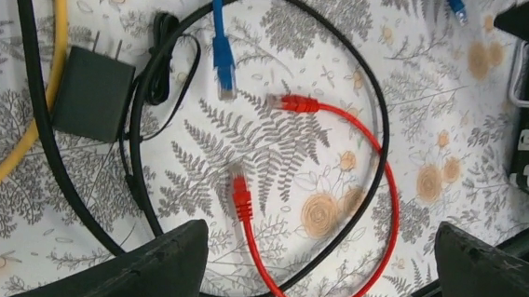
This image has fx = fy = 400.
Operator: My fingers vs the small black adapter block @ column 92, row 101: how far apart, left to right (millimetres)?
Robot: It's 131 mm left.
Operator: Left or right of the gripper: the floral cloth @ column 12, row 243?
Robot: Left for the floral cloth.
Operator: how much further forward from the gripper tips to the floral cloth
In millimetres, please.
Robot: 36 mm or so.
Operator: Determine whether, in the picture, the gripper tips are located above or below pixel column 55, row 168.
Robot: In the picture, the gripper tips are below pixel column 55, row 168.
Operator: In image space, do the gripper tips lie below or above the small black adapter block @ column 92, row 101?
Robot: The gripper tips appear below the small black adapter block @ column 92, row 101 in the frame.
